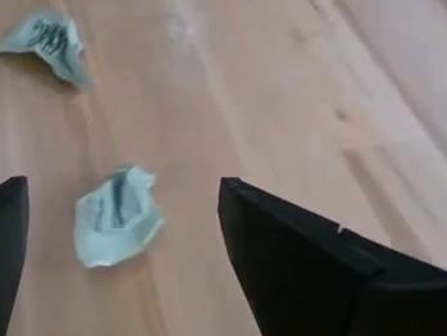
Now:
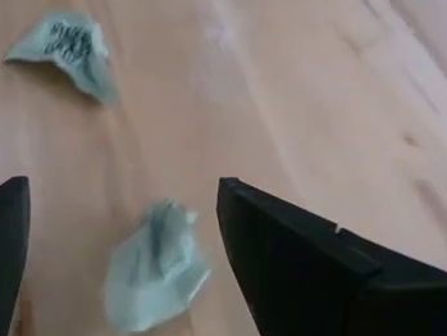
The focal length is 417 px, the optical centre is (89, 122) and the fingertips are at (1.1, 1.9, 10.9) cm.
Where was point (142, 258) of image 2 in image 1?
[106, 208]
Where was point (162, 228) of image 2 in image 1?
[122, 183]
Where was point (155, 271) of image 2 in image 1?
[118, 219]
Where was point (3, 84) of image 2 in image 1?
out of view
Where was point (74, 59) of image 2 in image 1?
[53, 51]
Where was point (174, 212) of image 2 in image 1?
[135, 172]
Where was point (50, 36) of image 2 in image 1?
[32, 32]
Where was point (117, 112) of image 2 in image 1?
[90, 95]
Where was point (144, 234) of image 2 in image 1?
[107, 188]
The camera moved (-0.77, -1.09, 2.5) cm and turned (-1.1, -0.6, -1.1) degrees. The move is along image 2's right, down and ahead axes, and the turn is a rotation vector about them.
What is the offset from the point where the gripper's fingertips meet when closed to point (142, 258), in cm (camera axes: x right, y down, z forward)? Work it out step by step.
Same point in image 1: (106, 208)
Lens distortion: small
Corrected for the turn = (106, 208) rotated by (1.1, 0.6, 1.1) degrees = (109, 200)
Shift in y = 200 − 258 = -58 px
Pixels from centre = 200 − 122 = 78 px
Depth = (focal length × move down − pixels from centre × move ahead) / shift = (417 × (-1.09) − 78 × 2.5) / (-58) = (-454.53 − 195) / (-58) = -649.53 / (-58) = 11.2 cm
Right of the camera = (x − centre x) × depth / focal length = (142 − 89) × 11.2 / 417 = 1.4 cm
Down from the camera = (y − centre y) × depth / focal length = (258 − 122) × 11.2 / 417 = 3.7 cm
From the fingertips = (right, down, depth) − fingertips = (1.4, 3.7, 11.2) − (1.1, 1.9, 10.9) = (0.3, 1.8, 0.3) cm
Between the fingers? maybe
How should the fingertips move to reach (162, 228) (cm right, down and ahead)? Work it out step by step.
Same point in image 1: (122, 183)
Lens distortion: small
Corrected for the turn = (122, 183) rotated by (1.1, 0.6, 1.1) degrees = (125, 176)
Shift in y = 176 − 228 = -52 px
Pixels from centre = 176 − 122 = 54 px
Depth = (focal length × move down − pixels from centre × move ahead) / shift = (417 × (-1.09) − 54 × 2.5) / (-52) = (-454.53 − 135) / (-52) = -589.53 / (-52) = 11.3 cm
Right of the camera = (x − centre x) × depth / focal length = (162 − 89) × 11.3 / 417 = 2.0 cm
Down from the camera = (y − centre y) × depth / focal length = (228 − 122) × 11.3 / 417 = 2.9 cm
From the fingertips = (right, down, depth) − fingertips = (2.0, 2.9, 11.3) − (1.1, 1.9, 10.9) = (0.9, 1.0, 0.4) cm
Between the fingers? maybe
